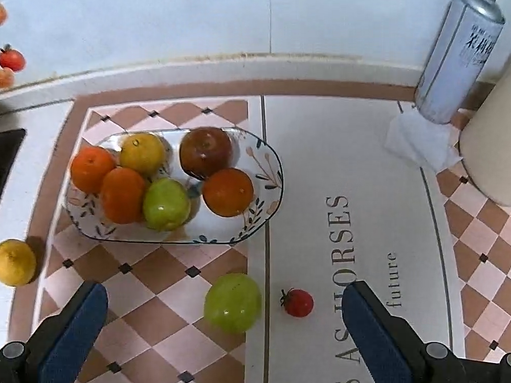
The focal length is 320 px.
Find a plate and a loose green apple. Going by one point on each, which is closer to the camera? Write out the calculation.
Plate: pixel (267, 207), depth ≈ 36.0 cm
Loose green apple: pixel (232, 301), depth ≈ 28.4 cm
Comparison: 28.4 < 36.0
Closer to the camera: loose green apple
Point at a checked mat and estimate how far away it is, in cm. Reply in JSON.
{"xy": [143, 335], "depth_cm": 32.2}
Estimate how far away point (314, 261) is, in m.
0.345
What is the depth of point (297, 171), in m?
0.402
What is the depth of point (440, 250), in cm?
33.0
